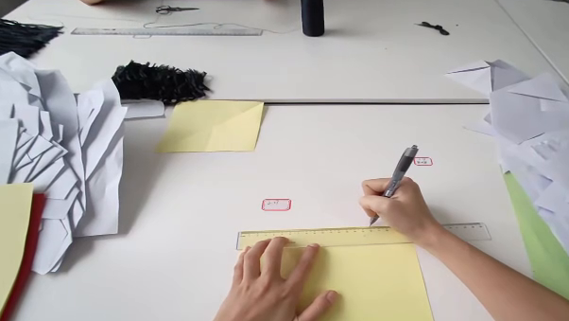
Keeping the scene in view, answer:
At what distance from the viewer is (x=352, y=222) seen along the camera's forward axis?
359mm

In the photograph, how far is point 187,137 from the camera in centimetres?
53.5

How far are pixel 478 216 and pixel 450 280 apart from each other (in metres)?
0.12

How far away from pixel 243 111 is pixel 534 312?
54.7 centimetres

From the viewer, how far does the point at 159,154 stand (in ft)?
1.67

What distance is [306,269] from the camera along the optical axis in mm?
296

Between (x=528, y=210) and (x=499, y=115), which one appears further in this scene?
(x=499, y=115)

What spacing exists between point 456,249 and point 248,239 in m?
0.24

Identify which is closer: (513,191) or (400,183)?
(400,183)

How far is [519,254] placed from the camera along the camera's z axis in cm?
29.2

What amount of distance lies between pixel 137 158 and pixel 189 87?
0.20 meters

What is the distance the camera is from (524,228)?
0.32 meters

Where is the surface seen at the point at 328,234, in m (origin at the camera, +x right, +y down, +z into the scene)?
(0.052, 0.117, 0.348)

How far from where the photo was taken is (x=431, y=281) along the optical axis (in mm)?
277

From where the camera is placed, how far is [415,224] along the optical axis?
0.942ft

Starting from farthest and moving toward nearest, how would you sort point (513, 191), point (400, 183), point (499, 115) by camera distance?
point (499, 115), point (513, 191), point (400, 183)

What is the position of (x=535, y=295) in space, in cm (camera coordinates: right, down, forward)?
(22.4, 15.3, 20.3)

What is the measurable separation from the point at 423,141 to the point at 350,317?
1.197 feet

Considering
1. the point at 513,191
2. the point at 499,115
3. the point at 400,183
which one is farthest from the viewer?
the point at 499,115

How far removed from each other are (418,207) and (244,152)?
11.46 inches

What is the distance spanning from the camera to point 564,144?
1.368ft

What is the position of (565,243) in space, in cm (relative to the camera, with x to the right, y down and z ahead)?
(33.2, 12.1, 28.4)
